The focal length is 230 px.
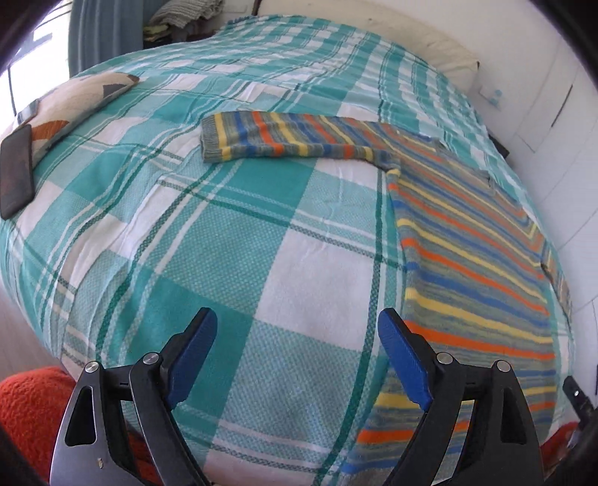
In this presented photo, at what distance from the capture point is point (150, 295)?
0.131 metres

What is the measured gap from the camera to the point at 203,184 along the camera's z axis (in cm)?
19.3

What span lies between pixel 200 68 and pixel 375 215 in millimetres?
543

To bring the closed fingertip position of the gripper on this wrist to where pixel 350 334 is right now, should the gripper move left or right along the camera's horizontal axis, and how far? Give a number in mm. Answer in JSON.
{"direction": "right", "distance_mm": 37}

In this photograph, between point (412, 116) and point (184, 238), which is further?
point (412, 116)

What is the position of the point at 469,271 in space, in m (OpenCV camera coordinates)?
(0.187, 0.025, 0.198)

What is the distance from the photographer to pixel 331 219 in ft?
0.655

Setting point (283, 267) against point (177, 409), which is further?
point (283, 267)

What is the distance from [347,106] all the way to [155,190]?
35.5cm

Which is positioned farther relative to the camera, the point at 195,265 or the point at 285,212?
the point at 285,212

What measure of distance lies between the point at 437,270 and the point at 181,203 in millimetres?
237

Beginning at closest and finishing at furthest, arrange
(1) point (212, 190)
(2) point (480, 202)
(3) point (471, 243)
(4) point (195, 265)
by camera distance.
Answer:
(4) point (195, 265)
(1) point (212, 190)
(3) point (471, 243)
(2) point (480, 202)

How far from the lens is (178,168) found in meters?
0.199

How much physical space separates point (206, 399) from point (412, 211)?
252 millimetres

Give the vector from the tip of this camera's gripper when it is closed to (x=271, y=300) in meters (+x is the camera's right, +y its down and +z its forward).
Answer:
(-0.016, 0.000, 0.018)

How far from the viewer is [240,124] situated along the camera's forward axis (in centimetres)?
25.2

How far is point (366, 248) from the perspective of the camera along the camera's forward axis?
0.188 meters

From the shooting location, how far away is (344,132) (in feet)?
0.957

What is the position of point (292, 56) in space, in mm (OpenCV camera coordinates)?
(-13, -742, 667)

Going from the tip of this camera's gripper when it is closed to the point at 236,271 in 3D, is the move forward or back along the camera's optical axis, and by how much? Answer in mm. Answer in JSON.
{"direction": "forward", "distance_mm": 24}

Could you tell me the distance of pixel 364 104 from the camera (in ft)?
1.285

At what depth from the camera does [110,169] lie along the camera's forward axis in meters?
0.181

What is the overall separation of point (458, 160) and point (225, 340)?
499 millimetres

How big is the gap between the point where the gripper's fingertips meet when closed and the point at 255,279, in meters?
0.039

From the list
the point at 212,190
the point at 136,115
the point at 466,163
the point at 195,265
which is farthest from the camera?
the point at 466,163

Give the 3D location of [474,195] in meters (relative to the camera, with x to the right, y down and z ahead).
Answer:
(0.309, -0.091, 0.305)

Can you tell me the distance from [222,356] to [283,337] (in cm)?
4.1
